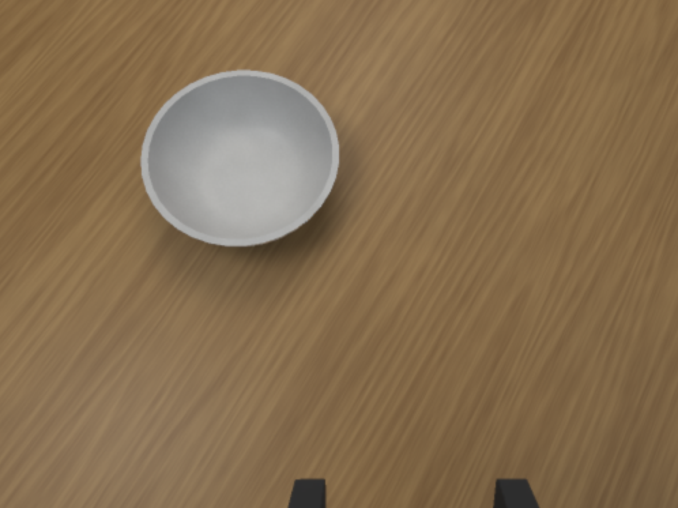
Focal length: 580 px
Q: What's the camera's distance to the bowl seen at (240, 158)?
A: 28.7cm
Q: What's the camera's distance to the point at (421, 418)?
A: 25.3cm
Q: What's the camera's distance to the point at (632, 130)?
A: 29.4cm
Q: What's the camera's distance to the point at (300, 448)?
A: 25.1cm
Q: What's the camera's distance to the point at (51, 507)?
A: 24.6cm
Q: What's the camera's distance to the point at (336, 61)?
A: 30.8cm
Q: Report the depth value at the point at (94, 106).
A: 30.1cm
